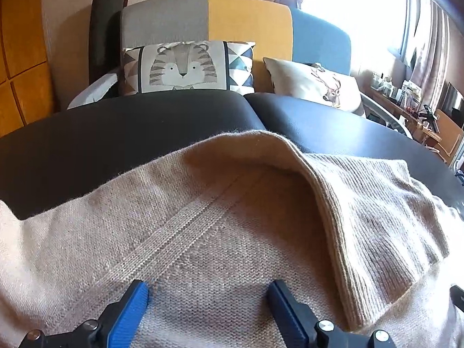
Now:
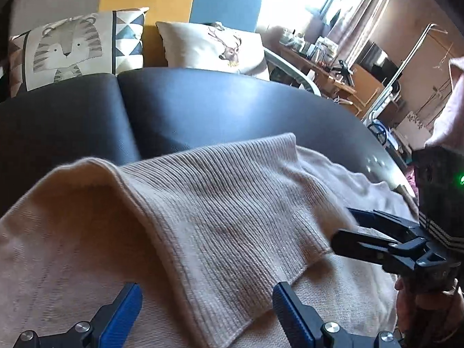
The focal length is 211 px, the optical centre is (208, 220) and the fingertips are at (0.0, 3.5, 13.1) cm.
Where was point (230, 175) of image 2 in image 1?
[366, 180]
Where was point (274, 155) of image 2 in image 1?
[393, 174]
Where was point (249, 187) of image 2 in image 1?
[381, 193]
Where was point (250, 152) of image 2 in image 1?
[376, 167]
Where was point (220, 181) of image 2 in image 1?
[360, 183]
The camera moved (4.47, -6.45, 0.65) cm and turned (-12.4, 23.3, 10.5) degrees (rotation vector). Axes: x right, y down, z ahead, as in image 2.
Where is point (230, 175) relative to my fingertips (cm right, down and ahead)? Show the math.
Same point in image 1: (366, 180)
Lens distortion: too large to triangulate
Estimated depth ≈ 18.8 cm
Right of the camera = (x − centre x) × depth / focal length = (230 − 208) × 18.8 / 211 = 2.0 cm
Down from the camera = (y − centre y) × depth / focal length = (175 − 220) × 18.8 / 211 = -4.0 cm
Offset = (right, down, depth) − fingertips = (2.0, -4.0, 18.8) − (0.0, 3.5, 13.1) = (2.0, -7.5, 5.7) cm
Would the fingertips close on that exact spot? no
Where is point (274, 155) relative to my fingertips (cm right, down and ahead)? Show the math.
Same point in image 1: (393, 174)
Lens distortion: too large to triangulate
Estimated depth ≈ 22.0 cm
Right of the camera ≈ 7.4 cm
Down from the camera ≈ -7.4 cm
Offset = (right, down, depth) − fingertips = (7.4, -7.4, 22.0) − (0.0, 3.5, 13.1) = (7.4, -10.9, 8.9) cm
Would the fingertips close on that exact spot? no
